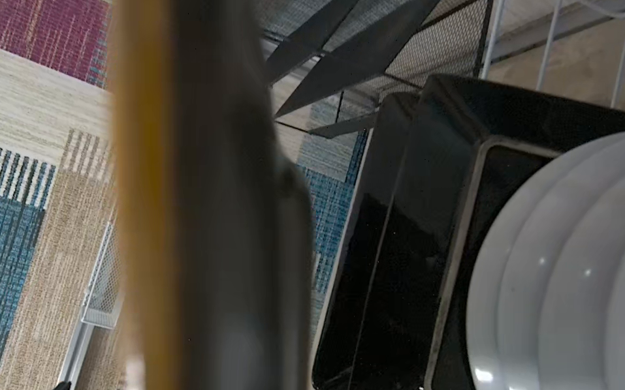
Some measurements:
- Find the distance between the spot at pixel x=615, y=364 and the camera. [inches] Just the number.
= 7.1
- How far is the spot at pixel x=599, y=138 from where the picture was taken in inches? Just the number.
= 10.7
- Who is nearer to the camera, the spot at pixel x=364, y=201 or the spot at pixel x=509, y=126?
= spot at pixel x=509, y=126
- What is the depth value of the spot at pixel x=447, y=303 in inches? Just the number.
= 9.9
